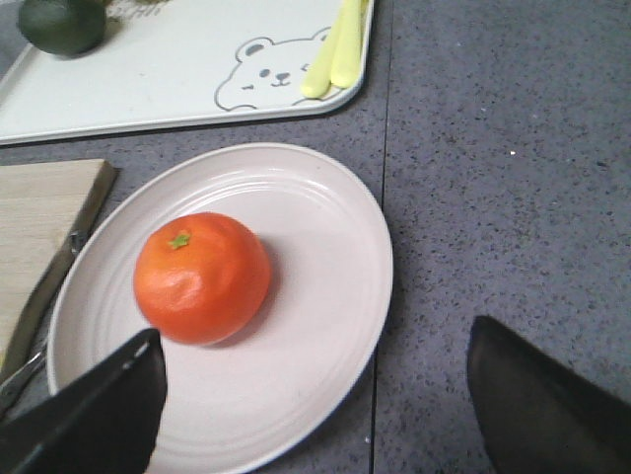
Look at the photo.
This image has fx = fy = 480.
With the gripper as reference, the white tray located at (175, 63) sits to the left.
Measured from the fingertips, the plate located at (248, 394) is 14.7 cm away.
The camera sees the white tray located at (175, 63) at a depth of 45.1 cm.
The gripper's vertical error to the white tray located at (175, 63), expressed in its own frame, is 5.4 cm up.
